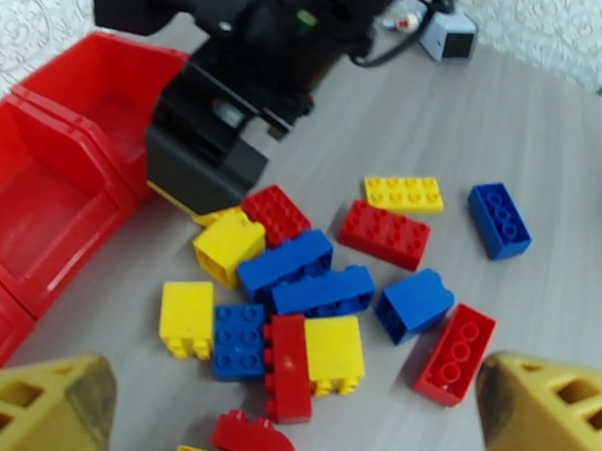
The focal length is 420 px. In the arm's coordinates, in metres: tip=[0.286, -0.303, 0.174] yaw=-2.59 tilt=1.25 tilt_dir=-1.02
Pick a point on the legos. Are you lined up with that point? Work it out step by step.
Legos: at (298, 266)
Spot straight below the gripper: (289, 450)
Gap right in the picture ≈ 0.007 m
Gap up in the picture ≈ 0.118 m
Picture right, in the arm's axes = (cos(yaw), sin(yaw)) = (cos(-2.59), sin(-2.59)) = (-0.852, -0.524)
Picture up, in the arm's axes = (-sin(yaw), cos(yaw)) = (0.524, -0.852)
Move = gap right × picture right + gap up × picture up = 0.007 × (-0.852, -0.524) + 0.118 × (0.524, -0.852) = (0.056, -0.104) m
Target = tip + move = (0.286, -0.303) + (0.056, -0.104) = (0.342, -0.407) m
Length of the move = √(0.056² + (-0.104)²) = 0.118 m
Lined up (within 0.02 m)? 0.118 ≥ 0.02, so no
